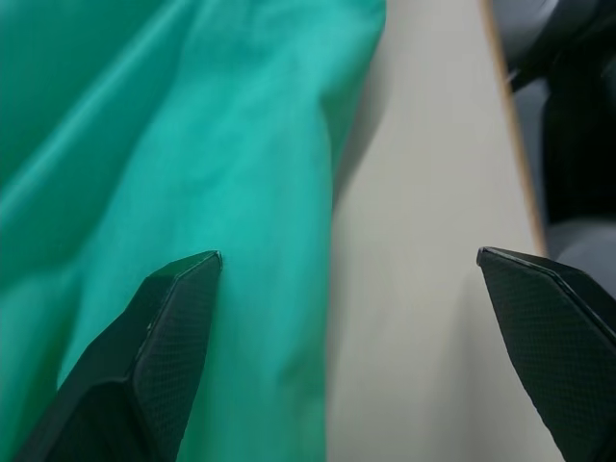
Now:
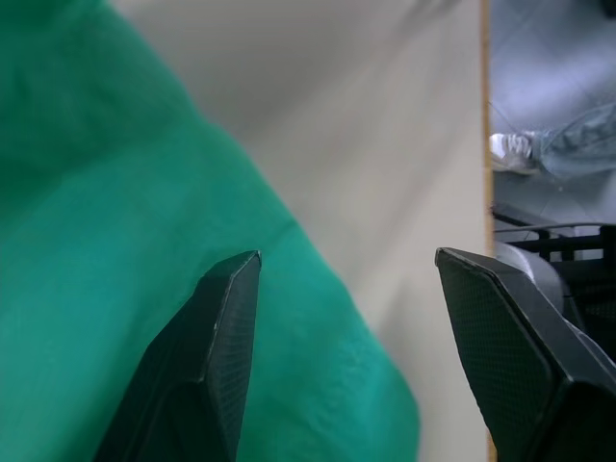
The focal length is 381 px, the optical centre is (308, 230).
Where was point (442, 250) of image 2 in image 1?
on the gripper
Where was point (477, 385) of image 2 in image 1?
on the gripper
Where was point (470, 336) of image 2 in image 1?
on the gripper
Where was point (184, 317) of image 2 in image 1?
on the gripper
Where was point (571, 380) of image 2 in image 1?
on the gripper
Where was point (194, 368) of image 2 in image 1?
on the gripper
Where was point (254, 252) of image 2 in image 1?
on the gripper
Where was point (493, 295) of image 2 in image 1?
on the gripper
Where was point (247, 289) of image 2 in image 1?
on the gripper
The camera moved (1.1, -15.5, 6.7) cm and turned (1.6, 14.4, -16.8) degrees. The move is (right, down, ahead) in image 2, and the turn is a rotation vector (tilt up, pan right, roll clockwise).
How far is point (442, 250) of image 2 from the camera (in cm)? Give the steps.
Match in image 1: it moves with the camera, so can't triangulate
Estimated depth: about 9.9 cm
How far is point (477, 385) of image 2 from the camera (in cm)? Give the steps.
Match in image 1: it moves with the camera, so can't triangulate
Estimated depth: about 7.8 cm
